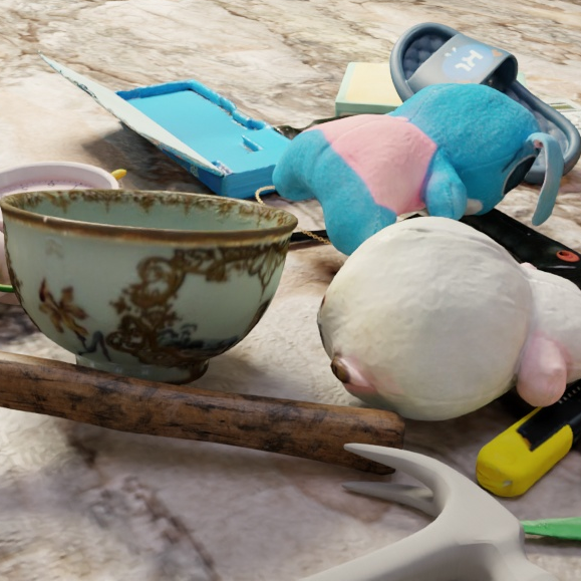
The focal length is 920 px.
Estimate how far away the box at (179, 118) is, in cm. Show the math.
Edges: (44, 56), (265, 186)
True size ≈ 22.9 cm
Size in the image = √((265 - 44)² + (186 - 56)²) = 256 px
Depth = focal length · true size / size in the image = 920 · 22.9 / 256 = 82.3 cm
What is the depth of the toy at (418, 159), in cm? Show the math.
Edges: (275, 190), (559, 144)
True size ≈ 21.0 cm
Size in the image = √((559 - 275)² + (190 - 144)²) = 288 px
Depth = focal length · true size / size in the image = 920 · 21.0 / 288 = 67.1 cm
